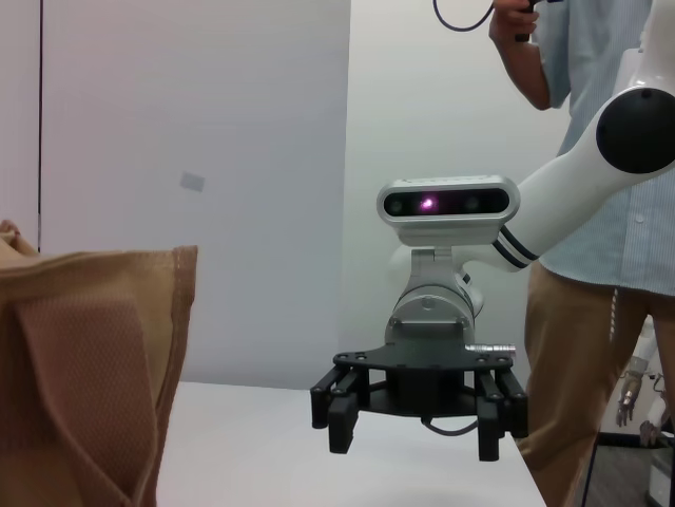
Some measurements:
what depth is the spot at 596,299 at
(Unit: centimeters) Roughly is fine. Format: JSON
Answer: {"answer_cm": 99}
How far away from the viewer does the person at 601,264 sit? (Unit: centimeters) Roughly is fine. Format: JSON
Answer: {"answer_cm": 96}
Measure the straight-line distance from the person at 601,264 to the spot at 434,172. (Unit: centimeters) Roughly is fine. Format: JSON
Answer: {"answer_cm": 108}
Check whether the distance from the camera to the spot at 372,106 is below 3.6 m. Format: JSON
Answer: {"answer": true}
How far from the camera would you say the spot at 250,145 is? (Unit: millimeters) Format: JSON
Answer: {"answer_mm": 828}
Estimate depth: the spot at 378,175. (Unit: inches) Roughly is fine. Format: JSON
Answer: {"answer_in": 79}
